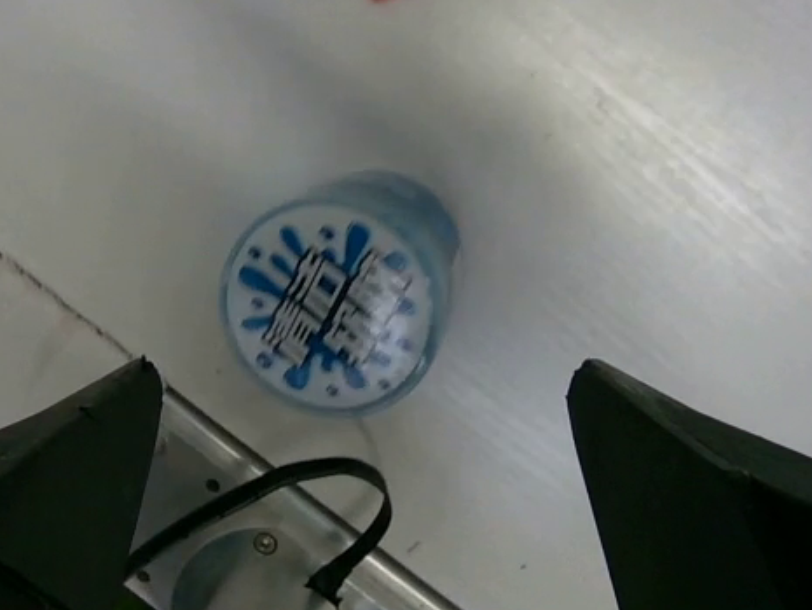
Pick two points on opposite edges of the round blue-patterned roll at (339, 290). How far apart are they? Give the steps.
Actual span: about 6.2 cm
Opposite edges: (223, 272), (448, 307)
Span in the image = sqrt((448 - 223)^2 + (307 - 272)^2) = 228 px
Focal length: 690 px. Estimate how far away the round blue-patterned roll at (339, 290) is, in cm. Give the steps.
Distance from the camera = focal length * actual span / span in the image = 690 * 6.2 / 228 = 18.8 cm
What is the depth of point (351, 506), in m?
0.279
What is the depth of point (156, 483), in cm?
27.5
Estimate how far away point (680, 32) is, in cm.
21.5
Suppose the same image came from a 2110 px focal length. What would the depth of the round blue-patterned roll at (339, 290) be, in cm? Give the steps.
Distance from the camera = focal length * actual span / span in the image = 2110 * 6.2 / 228 = 57.4 cm
